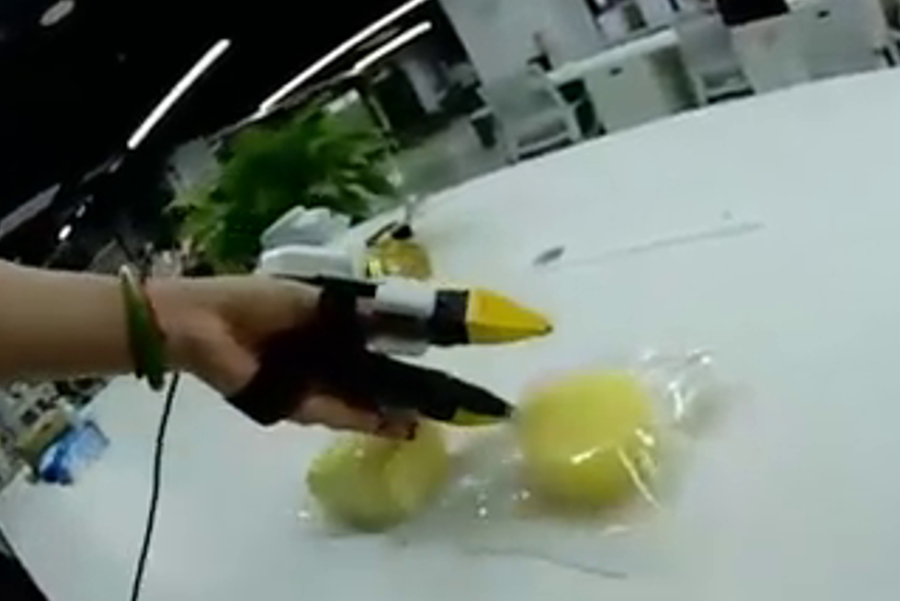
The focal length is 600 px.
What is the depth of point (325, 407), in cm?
34.9
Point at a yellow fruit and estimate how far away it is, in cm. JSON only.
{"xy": [376, 475], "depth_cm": 39.0}
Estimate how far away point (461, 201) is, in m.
1.207
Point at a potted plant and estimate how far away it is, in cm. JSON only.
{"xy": [283, 173], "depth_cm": 84.4}
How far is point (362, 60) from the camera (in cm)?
496.2
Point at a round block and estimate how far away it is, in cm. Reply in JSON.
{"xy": [591, 435], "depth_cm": 31.1}
